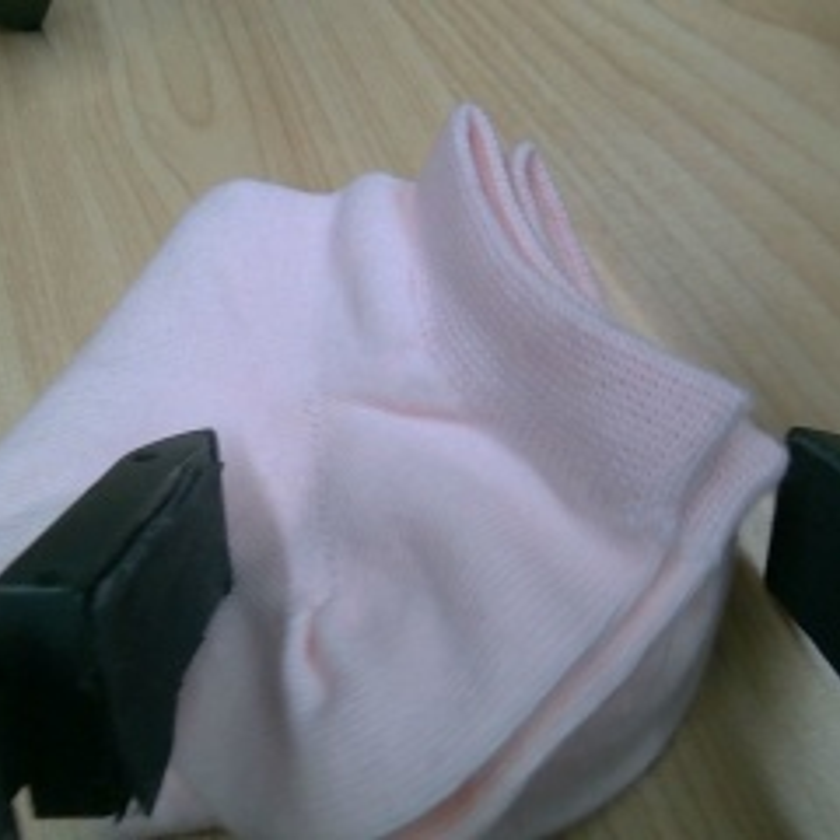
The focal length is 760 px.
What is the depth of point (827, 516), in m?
0.080
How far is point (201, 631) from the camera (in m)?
0.080
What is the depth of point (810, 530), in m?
0.082
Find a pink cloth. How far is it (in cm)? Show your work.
Location: (498, 474)
Opposite edges: (124, 300), (635, 773)
Apparent size = √((635 − 124)² + (773 − 300)²) = 696 px
Real size ≈ 9.1 cm
Distance = focal length × real size / apparent size = 760 × 9.1 / 696 = 9.9 cm
